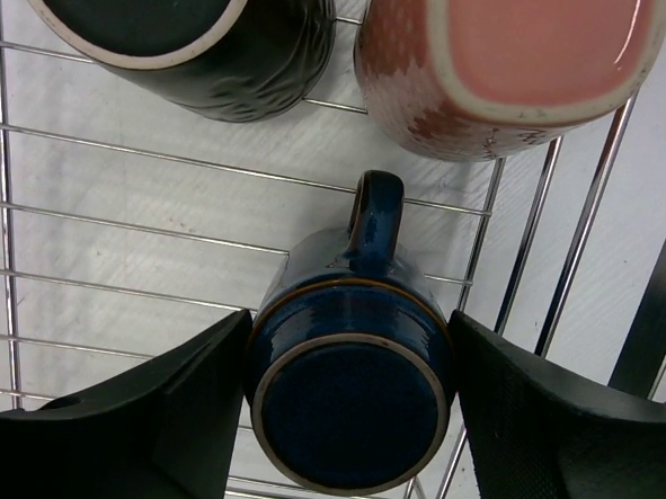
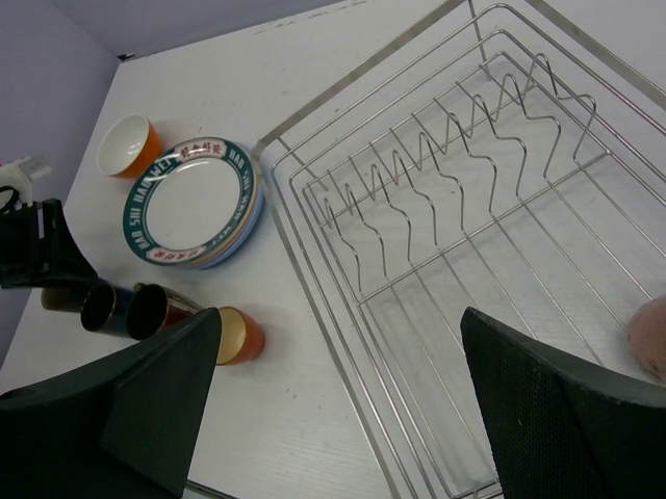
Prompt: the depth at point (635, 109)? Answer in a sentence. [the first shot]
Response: The estimated depth of point (635, 109) from the camera is 0.185 meters.

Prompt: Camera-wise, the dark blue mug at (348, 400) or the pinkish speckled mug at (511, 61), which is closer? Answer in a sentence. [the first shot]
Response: Between the dark blue mug at (348, 400) and the pinkish speckled mug at (511, 61), the one that comes first in depth is the pinkish speckled mug.

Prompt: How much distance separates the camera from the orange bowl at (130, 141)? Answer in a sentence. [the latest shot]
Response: Looking through the camera, the orange bowl at (130, 141) is about 0.689 meters away.

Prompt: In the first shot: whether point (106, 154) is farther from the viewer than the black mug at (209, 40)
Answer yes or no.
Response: yes

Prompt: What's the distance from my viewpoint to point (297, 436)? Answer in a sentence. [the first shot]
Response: Along the camera's viewing axis, point (297, 436) is 0.107 meters out.

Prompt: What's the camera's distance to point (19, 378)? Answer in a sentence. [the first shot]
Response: The distance from the camera to point (19, 378) is 0.235 meters.

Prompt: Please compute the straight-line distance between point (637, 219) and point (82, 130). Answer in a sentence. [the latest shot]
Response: A straight line from point (637, 219) to point (82, 130) would be 0.956 meters long.

